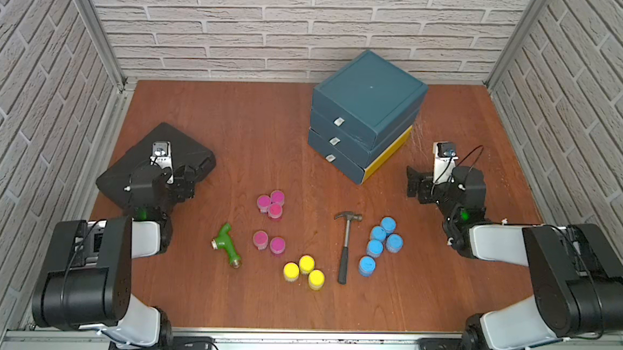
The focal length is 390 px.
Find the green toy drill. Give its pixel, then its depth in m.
(223, 241), 0.888 m
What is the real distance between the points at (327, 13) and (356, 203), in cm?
52.3
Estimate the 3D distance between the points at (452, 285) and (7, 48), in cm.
103.6
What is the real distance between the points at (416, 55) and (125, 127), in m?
0.893
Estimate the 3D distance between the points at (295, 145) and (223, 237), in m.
0.320
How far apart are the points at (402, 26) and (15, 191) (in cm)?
102.5
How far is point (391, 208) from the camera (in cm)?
96.4
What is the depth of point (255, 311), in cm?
81.2
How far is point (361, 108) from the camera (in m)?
0.866
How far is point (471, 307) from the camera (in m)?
0.825
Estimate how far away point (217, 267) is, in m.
0.870
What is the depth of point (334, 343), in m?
0.790
